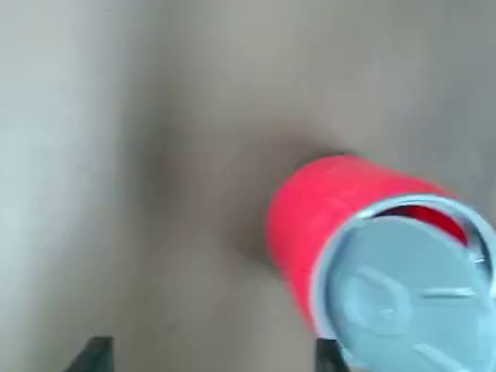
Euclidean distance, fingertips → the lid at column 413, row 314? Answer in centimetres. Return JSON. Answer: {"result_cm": 26}
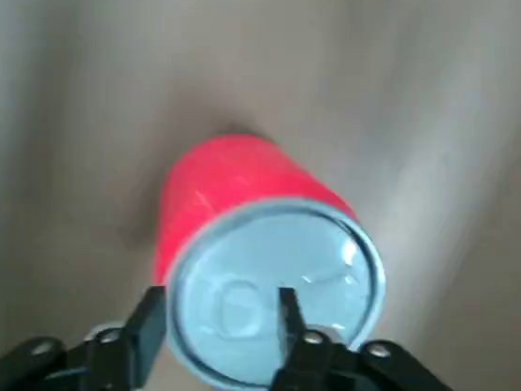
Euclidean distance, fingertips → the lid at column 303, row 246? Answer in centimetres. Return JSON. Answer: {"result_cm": 12}
